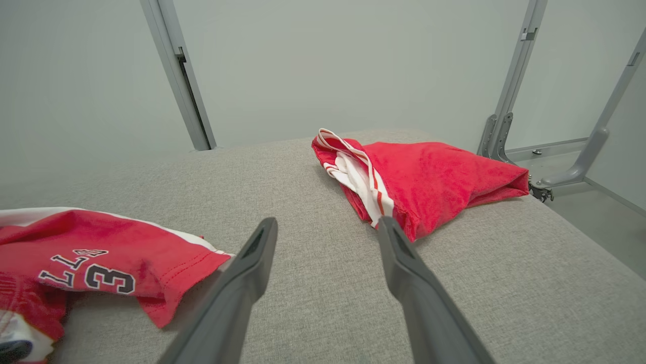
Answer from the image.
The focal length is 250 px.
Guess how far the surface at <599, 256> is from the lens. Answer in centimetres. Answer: roughly 21.2 centimetres
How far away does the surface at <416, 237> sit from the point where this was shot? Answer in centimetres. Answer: roughly 21.1 centimetres
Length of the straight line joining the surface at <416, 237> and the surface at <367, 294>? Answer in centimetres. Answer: roughly 6.5 centimetres
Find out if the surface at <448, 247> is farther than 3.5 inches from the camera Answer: yes
